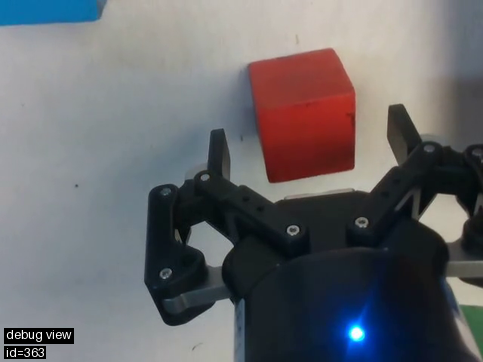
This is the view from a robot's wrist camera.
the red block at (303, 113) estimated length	67 mm
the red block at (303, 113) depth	220 mm
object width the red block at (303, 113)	47 mm
